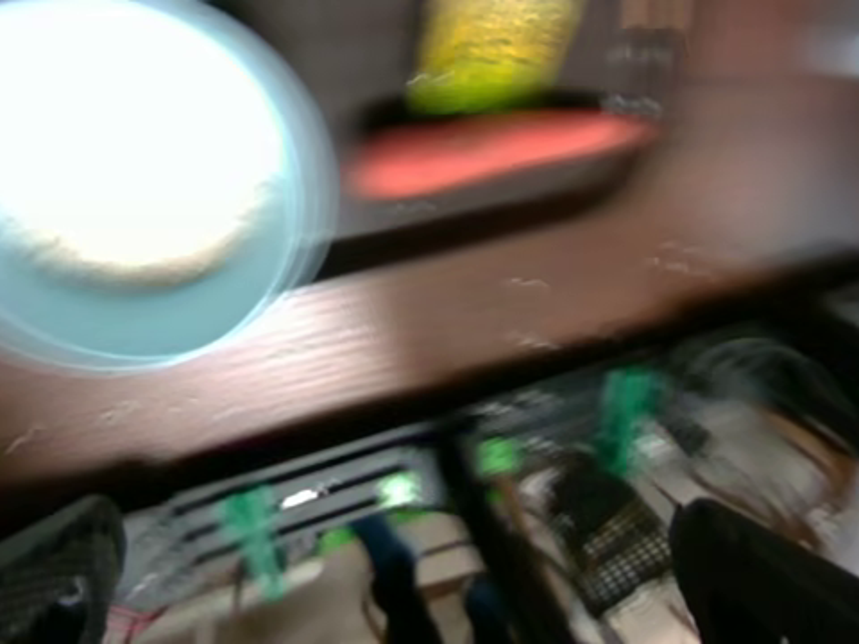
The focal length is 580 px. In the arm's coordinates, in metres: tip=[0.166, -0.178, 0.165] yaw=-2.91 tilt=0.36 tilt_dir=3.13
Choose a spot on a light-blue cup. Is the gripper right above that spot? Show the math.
Light-blue cup: pixel (88, 328)
Going straight down, the gripper lands at: (252, 197)
Gap right in the image ≈ -0.067 m
Gap up in the image ≈ -0.035 m
Image right, in the arm's axes = (cos(yaw), sin(yaw)) = (cos(-2.91), sin(-2.91)) = (-0.973, -0.230)
Image up, in the arm's axes = (-sin(yaw), cos(yaw)) = (0.230, -0.973)
Move = gap right × image right + gap up × image up = -0.067 × (-0.973, -0.230) + (-0.035) × (0.230, -0.973) = (0.057, 0.049) m
New position = tip + move = (0.166, -0.178) + (0.057, 0.049) = (0.223, -0.129) m
Distance to move = √(0.057² + 0.049²) = 0.075 m
Lined up (within 0.02 m)? 0.075 ≥ 0.02, so no
